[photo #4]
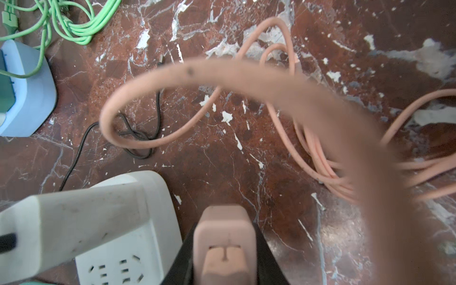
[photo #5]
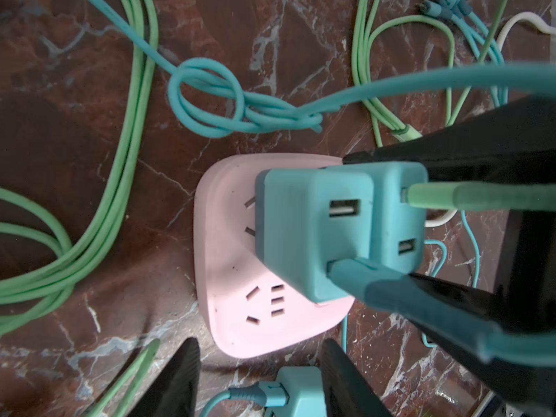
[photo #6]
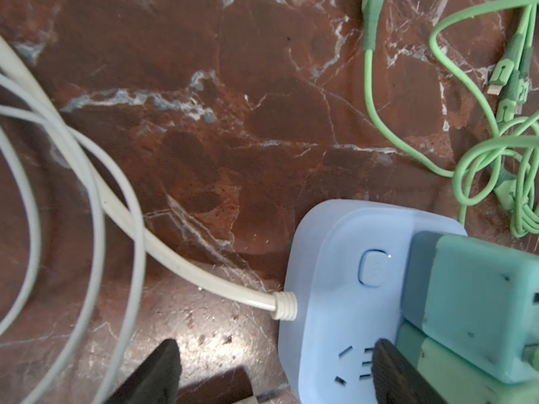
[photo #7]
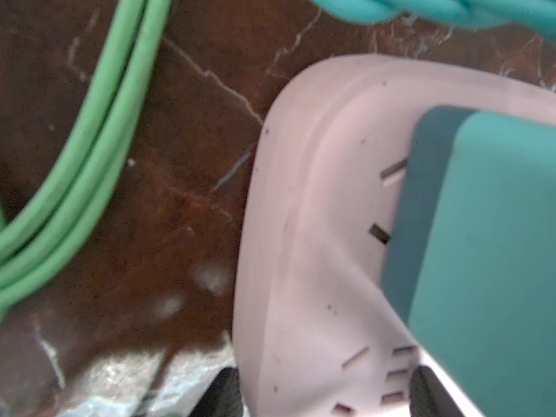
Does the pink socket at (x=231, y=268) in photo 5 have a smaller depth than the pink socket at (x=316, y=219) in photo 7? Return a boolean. False
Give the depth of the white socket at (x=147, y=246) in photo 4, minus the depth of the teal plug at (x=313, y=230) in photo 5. 4.6 centimetres.
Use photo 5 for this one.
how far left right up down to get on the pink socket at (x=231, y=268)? 1.2 centimetres left, then 1.6 centimetres up.
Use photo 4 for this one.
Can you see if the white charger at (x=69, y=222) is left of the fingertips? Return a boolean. True
